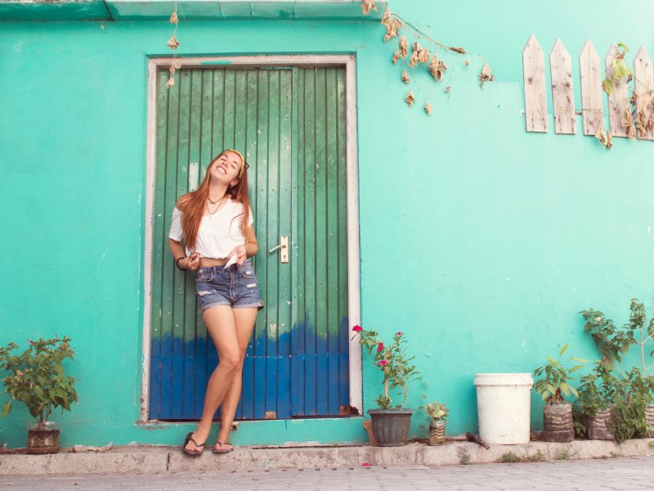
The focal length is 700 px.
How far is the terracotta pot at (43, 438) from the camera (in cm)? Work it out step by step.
Edges: (26, 438), (59, 438)
Real span: about 24.0 cm
Span in pixels = 59 - 26 = 33 px
Distance from the camera = focal length * real span / span in pixels = 700 * 24.0 / 33 = 509.1 cm
